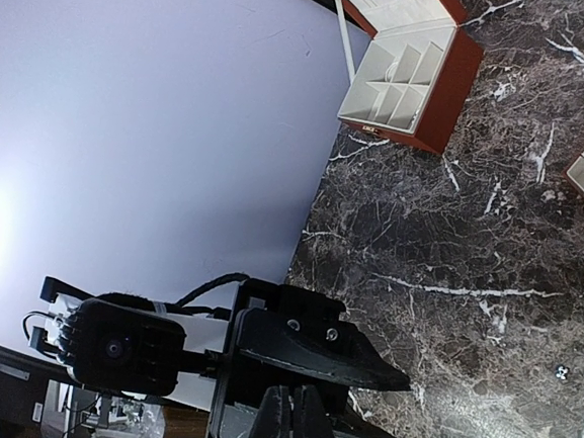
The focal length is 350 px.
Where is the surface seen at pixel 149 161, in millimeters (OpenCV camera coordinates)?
(-280, -114, 637)

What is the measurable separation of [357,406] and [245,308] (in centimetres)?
33.4

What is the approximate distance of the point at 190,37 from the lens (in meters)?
0.63

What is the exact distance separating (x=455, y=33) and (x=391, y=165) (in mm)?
228

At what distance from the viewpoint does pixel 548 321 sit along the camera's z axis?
24.4cm

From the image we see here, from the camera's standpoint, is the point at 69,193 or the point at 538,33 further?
the point at 69,193

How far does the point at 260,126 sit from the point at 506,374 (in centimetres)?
62.7

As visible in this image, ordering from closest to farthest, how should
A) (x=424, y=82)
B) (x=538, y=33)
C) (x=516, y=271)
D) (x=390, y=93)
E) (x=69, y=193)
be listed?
1. (x=516, y=271)
2. (x=538, y=33)
3. (x=424, y=82)
4. (x=390, y=93)
5. (x=69, y=193)

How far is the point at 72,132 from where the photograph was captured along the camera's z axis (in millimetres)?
567

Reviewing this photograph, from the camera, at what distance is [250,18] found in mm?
666

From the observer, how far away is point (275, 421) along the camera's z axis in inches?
2.86

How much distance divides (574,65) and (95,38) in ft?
2.55

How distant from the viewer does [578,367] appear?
20.1cm

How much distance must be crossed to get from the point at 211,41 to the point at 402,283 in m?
0.59

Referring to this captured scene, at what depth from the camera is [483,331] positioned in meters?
0.30

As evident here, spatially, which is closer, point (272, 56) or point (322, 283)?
point (322, 283)

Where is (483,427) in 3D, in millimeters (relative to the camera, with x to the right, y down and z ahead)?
(185, 200, 257)

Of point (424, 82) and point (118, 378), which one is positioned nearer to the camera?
point (118, 378)

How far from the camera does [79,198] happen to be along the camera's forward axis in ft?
1.95

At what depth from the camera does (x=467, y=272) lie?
34.6 centimetres

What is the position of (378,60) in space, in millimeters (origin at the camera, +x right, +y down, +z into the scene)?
(160, -296, 588)

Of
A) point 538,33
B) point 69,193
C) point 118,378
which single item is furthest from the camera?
point 69,193

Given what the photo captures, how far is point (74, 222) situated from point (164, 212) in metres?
0.19
